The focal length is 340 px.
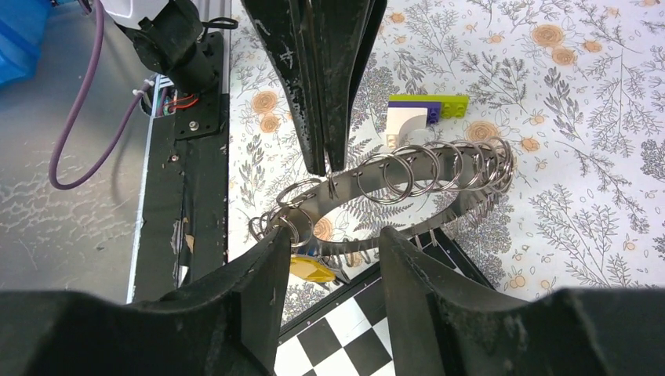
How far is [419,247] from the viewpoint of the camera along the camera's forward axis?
0.36m

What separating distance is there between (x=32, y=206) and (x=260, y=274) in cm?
58.9

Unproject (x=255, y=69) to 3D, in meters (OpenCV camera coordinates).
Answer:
(-0.125, -0.191, 0.526)

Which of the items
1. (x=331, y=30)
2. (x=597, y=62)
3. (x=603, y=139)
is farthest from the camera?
(x=597, y=62)

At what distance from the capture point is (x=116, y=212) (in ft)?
1.53

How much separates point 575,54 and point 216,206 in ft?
1.69

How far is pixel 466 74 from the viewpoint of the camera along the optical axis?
0.46 m

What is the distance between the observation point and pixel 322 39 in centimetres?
10.4

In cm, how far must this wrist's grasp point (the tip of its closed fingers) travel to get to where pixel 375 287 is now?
22.5

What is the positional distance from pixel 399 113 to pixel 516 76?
173mm

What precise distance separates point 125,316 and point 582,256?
42.3cm

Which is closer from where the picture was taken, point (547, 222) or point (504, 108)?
point (547, 222)

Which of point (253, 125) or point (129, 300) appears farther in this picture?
point (253, 125)

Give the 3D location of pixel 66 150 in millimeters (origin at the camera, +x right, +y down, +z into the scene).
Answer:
(-425, -66, 529)

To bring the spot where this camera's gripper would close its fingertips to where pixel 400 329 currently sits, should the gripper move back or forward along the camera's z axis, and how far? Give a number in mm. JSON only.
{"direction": "back", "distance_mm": 49}

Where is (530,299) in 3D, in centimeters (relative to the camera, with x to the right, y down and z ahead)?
(19.9, 11.1, 34.4)

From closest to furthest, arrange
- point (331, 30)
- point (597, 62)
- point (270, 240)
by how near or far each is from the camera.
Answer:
point (331, 30)
point (270, 240)
point (597, 62)

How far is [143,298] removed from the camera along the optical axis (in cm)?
41.2

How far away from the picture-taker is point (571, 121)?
40.8 centimetres

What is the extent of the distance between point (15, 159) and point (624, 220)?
0.85 metres

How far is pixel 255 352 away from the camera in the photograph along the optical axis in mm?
88

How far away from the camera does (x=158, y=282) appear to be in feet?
1.37

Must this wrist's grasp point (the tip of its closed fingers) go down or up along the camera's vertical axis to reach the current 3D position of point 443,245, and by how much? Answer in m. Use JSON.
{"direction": "down", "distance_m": 0.039}

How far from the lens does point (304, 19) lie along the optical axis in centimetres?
10.2

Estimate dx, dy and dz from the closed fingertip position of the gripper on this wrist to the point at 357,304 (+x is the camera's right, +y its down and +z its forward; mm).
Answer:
(23, 98, 202)

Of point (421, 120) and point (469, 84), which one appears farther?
point (469, 84)

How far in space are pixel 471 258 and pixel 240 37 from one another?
48.9 centimetres
